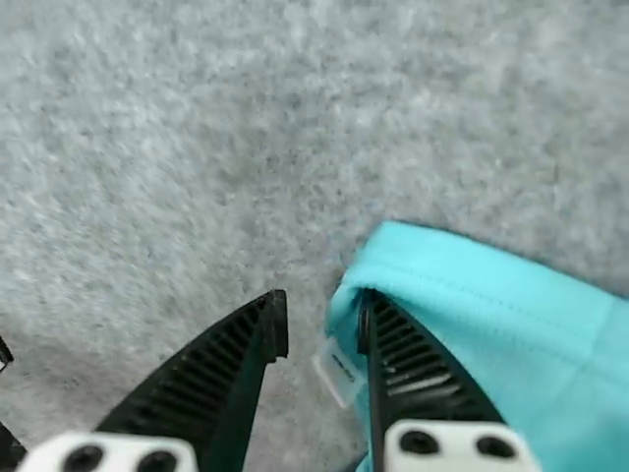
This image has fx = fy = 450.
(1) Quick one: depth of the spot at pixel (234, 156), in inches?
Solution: 5.1 in or so.
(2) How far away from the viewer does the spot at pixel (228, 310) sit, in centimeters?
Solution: About 16.3 cm from the camera.
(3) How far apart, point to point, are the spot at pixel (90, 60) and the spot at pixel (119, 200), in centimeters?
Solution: Around 4.4 cm.
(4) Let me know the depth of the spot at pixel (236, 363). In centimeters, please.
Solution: The depth is 10.1 cm.
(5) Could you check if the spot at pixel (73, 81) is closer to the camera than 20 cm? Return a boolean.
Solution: True
